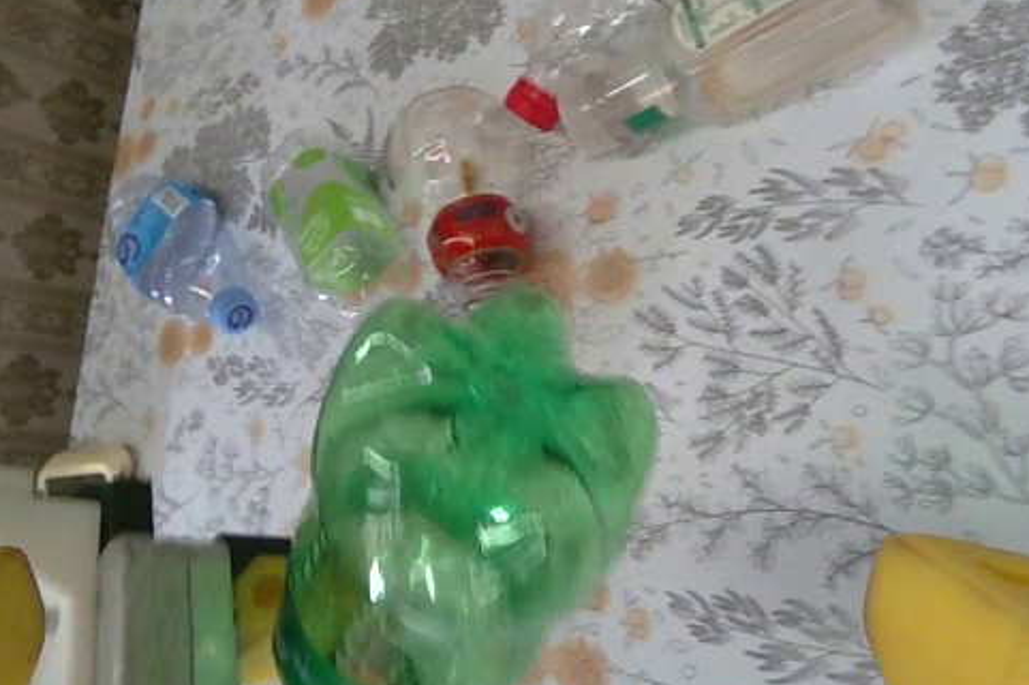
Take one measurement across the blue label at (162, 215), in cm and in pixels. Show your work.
True size: about 8.4 cm
Endpoints: (120, 264), (189, 185)
Apparent size = sqrt((189 - 120)^2 + (264 - 185)^2) = 105 px
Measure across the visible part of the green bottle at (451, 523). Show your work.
True size: about 5.8 cm
Endpoints: (312, 478), (601, 572)
Apparent size = sqrt((601 - 312)^2 + (572 - 478)^2) = 304 px
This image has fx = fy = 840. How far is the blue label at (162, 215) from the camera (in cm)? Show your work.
Distance = focal length * true size / apparent size = 840 * 8.4 / 105 = 67.2 cm
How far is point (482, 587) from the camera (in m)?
0.149
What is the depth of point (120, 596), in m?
0.153
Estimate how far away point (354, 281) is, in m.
0.520
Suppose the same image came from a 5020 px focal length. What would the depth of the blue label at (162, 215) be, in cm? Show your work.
Distance = focal length * true size / apparent size = 5020 * 8.4 / 105 = 401.6 cm
